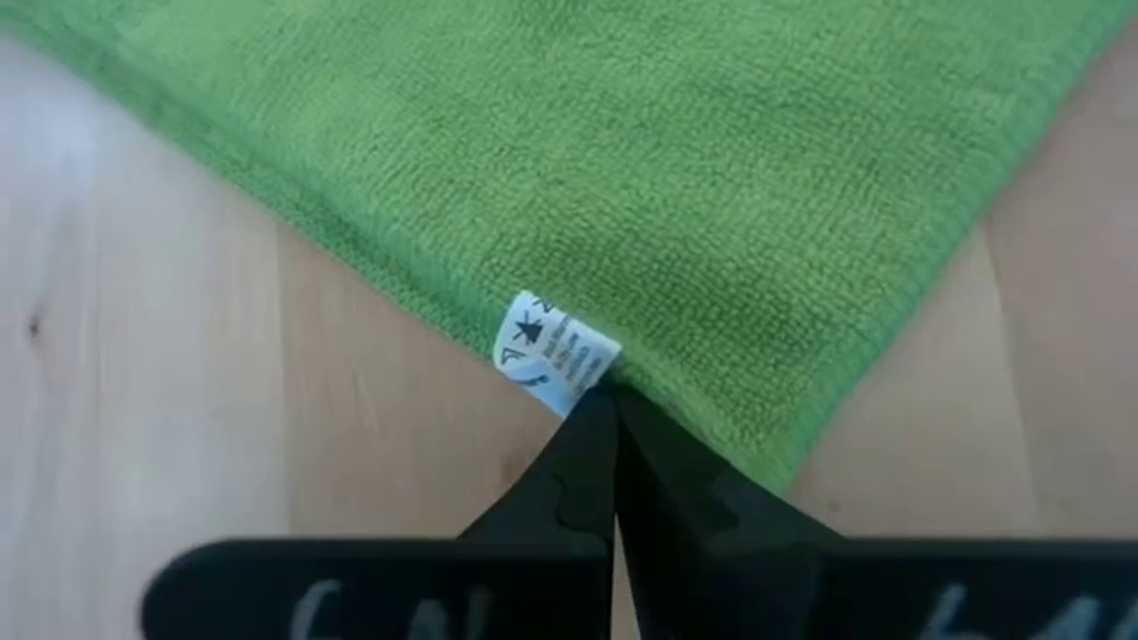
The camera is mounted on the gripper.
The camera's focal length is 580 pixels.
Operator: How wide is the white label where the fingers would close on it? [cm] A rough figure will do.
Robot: 2 cm
